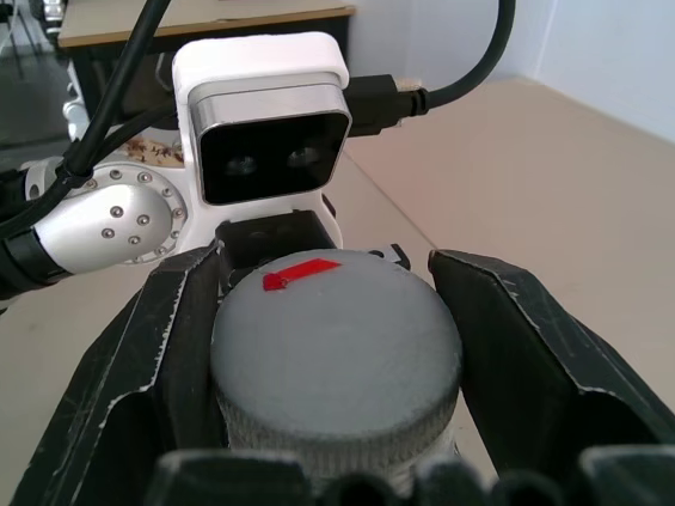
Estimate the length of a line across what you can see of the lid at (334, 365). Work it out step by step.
Actual size ≈ 4.2 cm
Edges: (211, 357), (460, 375)
Size in the image = √((460 − 211)² + (375 − 357)²) = 250 px
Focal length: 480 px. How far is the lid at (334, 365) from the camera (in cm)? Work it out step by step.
Depth = focal length × actual size ÷ size in the image = 480 × 4.2 ÷ 250 = 8.1 cm
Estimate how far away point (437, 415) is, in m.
0.073
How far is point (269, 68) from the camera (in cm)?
11.9
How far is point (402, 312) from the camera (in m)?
0.085
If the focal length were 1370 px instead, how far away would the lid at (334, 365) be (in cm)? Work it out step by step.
Depth = focal length × actual size ÷ size in the image = 1370 × 4.2 ÷ 250 = 23.0 cm
